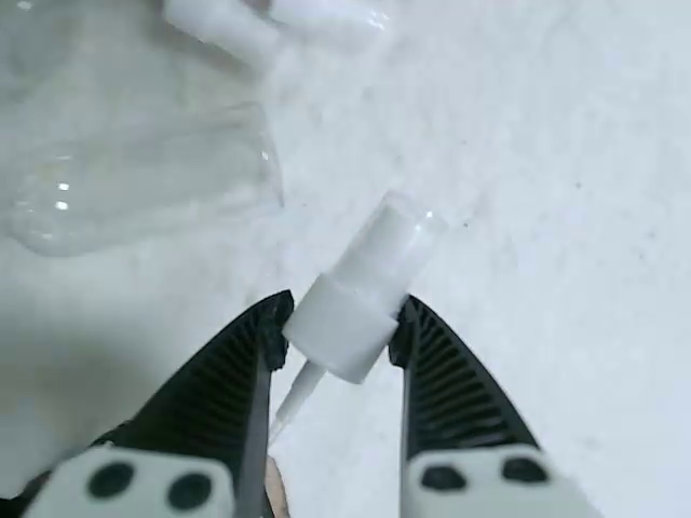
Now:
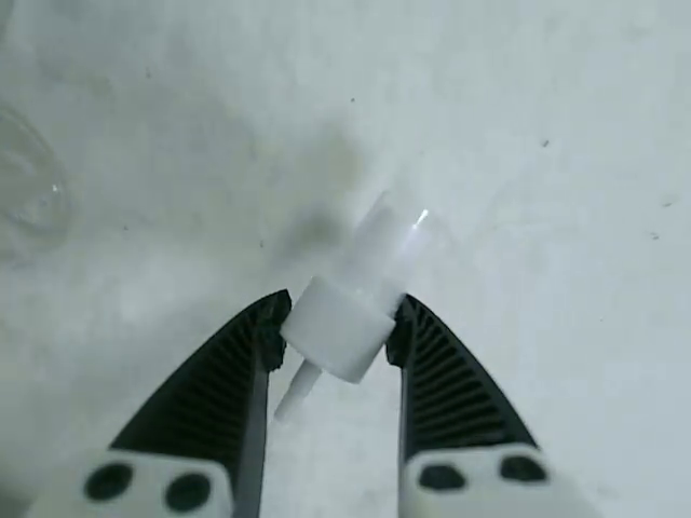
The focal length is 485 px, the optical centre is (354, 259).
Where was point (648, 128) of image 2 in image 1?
[643, 189]
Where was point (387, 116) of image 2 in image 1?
[479, 161]
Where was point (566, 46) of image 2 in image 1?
[597, 131]
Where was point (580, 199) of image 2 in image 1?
[596, 230]
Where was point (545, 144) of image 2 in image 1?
[577, 191]
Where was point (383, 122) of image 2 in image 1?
[476, 164]
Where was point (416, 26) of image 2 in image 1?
[506, 108]
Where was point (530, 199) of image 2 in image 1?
[564, 226]
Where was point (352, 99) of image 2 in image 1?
[459, 148]
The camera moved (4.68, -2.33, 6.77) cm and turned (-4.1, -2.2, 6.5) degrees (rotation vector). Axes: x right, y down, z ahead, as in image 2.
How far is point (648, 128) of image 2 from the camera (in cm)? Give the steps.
Same point in image 1: (643, 189)
Lens distortion: small
With the camera's turn undone = (643, 189) rotated by (4.1, 2.2, -6.5) degrees = (661, 116)
Disparity in x = 661 - 648 = 13 px
Pixels from centre = 661 - 354 = 307 px
Depth = (focal length * move right - pixels from centre * move ahead) / disparity = (485 * 4.68 - 307 * 6.77) / 13 = (2269.8 - 2078.39) / 13 = 191.41 / 13 = 14.7 cm
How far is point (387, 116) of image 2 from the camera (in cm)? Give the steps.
Same point in image 1: (479, 161)
Lens distortion: small
With the camera's turn undone = (479, 161) rotated by (4.1, 2.2, -6.5) degrees = (487, 108)
Disparity in x = 487 - 387 = 100 px
Pixels from centre = 487 - 354 = 133 px
Depth = (focal length * move right - pixels from centre * move ahead) / disparity = (485 * 4.68 - 133 * 6.77) / 100 = (2269.8 - 900.41) / 100 = 1369.39 / 100 = 13.7 cm
